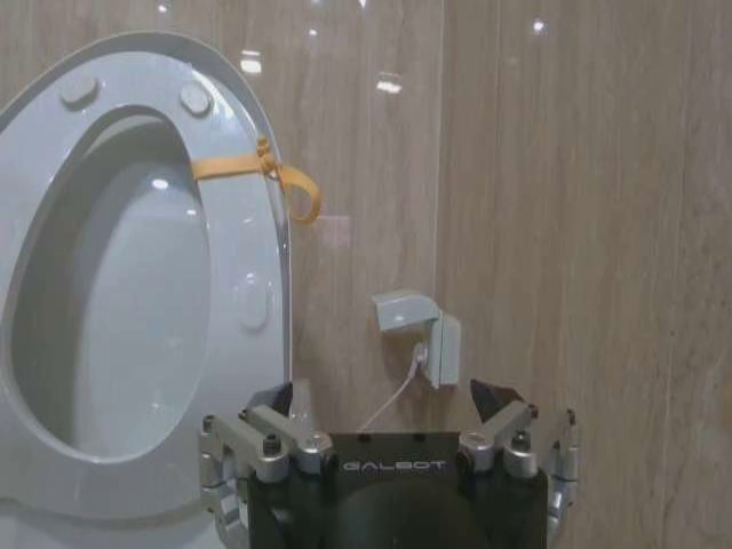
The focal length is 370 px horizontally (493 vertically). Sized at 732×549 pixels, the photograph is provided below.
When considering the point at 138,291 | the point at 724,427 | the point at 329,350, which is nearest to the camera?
the point at 724,427

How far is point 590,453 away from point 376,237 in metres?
0.496

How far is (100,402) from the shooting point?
17.04 inches

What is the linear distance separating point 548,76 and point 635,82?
15.9cm

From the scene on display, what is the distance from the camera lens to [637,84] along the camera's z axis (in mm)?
358

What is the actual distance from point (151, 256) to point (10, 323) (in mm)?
142

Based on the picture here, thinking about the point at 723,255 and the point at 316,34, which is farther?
the point at 316,34

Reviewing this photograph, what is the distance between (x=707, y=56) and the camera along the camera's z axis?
29.3cm

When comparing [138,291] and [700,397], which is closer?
[700,397]

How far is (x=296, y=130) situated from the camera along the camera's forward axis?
0.778m

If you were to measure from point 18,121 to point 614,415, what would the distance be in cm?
70.2

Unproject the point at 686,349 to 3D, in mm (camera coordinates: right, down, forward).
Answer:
(265, 43, 302)

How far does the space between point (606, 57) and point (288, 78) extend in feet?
1.940

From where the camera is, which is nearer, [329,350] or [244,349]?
[244,349]

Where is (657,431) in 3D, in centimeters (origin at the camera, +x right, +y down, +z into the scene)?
(25.9, 10.3, 32.6)

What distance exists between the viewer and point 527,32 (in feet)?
1.836

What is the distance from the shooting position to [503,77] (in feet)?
2.084

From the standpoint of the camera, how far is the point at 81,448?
411 mm

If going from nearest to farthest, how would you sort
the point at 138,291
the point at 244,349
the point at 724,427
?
the point at 724,427 → the point at 244,349 → the point at 138,291

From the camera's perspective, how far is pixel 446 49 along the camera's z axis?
822mm

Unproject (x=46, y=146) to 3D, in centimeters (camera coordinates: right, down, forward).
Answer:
(-37.0, -11.4, 41.7)

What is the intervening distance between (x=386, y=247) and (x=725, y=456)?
0.588m

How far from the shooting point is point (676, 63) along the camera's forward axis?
0.319 meters
